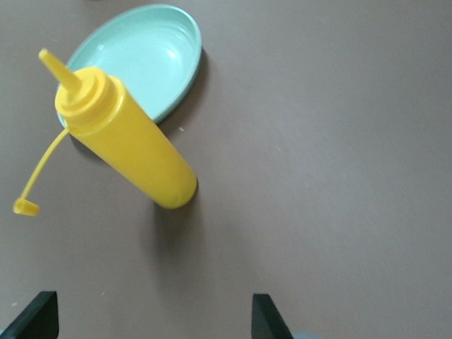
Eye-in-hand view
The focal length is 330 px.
tool tip to the mustard bottle	109 mm
fingertip-to-plate @ (x=148, y=46) displacement	27 mm left, 199 mm up, 283 mm forward
